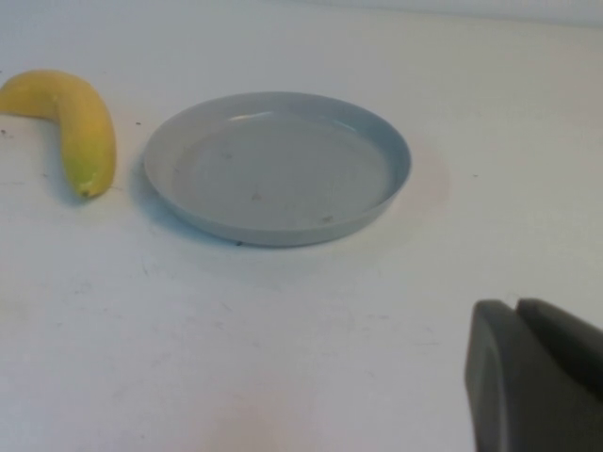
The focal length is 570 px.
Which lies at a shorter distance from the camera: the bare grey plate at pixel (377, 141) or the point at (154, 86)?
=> The bare grey plate at pixel (377, 141).
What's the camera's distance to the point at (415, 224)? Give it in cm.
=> 38.7 centimetres.
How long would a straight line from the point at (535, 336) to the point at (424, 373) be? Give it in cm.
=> 20.1 centimetres.
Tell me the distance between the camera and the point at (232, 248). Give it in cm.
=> 36.2 centimetres.
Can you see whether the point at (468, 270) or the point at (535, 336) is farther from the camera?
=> The point at (468, 270).
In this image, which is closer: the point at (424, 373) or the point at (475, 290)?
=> The point at (424, 373).
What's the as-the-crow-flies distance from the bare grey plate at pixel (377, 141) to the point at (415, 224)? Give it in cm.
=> 9.6 centimetres.
